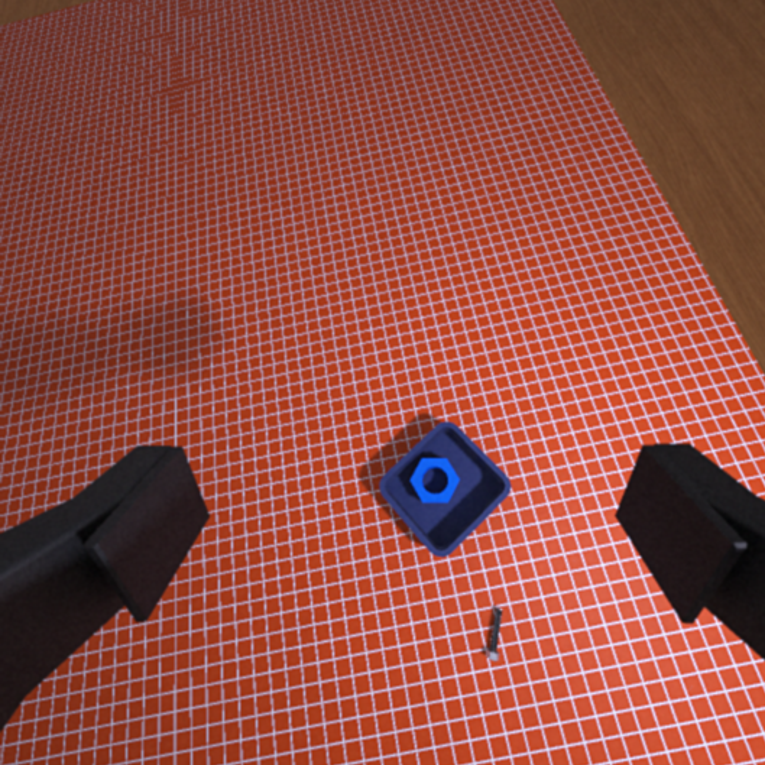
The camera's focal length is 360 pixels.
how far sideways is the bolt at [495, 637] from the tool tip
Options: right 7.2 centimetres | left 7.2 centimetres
right 7.2 centimetres
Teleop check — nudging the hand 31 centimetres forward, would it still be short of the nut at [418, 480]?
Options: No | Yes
No
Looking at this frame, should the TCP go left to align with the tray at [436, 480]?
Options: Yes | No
No
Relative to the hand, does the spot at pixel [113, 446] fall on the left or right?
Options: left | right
left
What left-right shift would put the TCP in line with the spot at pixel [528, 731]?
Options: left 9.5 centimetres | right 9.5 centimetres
right 9.5 centimetres
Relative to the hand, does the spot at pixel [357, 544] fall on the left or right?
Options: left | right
left
